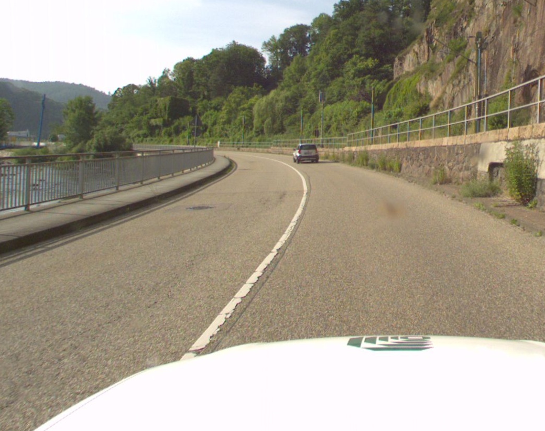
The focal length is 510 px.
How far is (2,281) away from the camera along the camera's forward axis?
291 inches

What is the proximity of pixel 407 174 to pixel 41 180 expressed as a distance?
596 inches

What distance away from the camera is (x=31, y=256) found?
8965 mm

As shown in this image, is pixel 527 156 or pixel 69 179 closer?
pixel 527 156

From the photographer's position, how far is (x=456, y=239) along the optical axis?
308 inches

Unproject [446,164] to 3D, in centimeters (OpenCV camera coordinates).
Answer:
(640, -177, 1774)

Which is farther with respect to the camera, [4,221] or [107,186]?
[107,186]

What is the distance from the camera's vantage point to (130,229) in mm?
11218

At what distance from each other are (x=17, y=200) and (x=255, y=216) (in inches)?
195

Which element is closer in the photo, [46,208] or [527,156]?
[527,156]

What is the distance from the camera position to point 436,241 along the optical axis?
7552 millimetres

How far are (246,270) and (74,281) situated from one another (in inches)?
80.9

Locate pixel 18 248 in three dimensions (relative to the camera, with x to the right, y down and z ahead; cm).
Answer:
(-403, 45, 968)

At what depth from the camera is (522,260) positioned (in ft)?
20.1

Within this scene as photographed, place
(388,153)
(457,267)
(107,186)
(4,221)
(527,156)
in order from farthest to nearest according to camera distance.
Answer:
1. (388,153)
2. (107,186)
3. (4,221)
4. (527,156)
5. (457,267)

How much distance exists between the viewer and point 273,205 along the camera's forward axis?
14134 mm

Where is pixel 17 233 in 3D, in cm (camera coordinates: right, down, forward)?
(-425, 22, 1016)

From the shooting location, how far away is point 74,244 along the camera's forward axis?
997 centimetres

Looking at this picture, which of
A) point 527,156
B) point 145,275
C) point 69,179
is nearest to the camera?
point 145,275

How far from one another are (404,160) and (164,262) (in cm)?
1832

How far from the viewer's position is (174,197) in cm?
1753

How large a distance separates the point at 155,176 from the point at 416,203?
11.9 m

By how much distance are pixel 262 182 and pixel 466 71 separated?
28666mm
